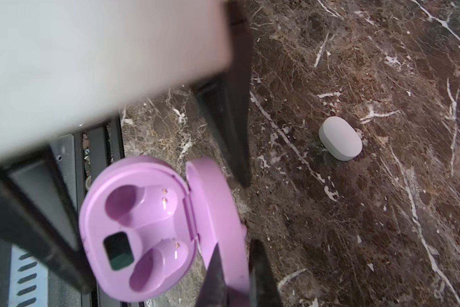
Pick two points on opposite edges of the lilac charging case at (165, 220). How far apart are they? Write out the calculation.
Physical span ≈ 5.4 cm
Edge pixels: (163, 292), (167, 164)
Apparent span = √((167 - 163)² + (292 - 164)²) = 128 px
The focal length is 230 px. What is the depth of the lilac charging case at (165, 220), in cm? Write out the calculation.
Distance from the camera = focal length · physical span / apparent span = 230 · 5.4 / 128 = 9.7 cm
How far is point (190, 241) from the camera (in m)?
0.10
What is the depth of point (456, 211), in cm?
30.5
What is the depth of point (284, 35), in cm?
42.4
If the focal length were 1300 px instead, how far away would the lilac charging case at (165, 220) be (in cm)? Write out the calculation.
Distance from the camera = focal length · physical span / apparent span = 1300 · 5.4 / 128 = 54.8 cm
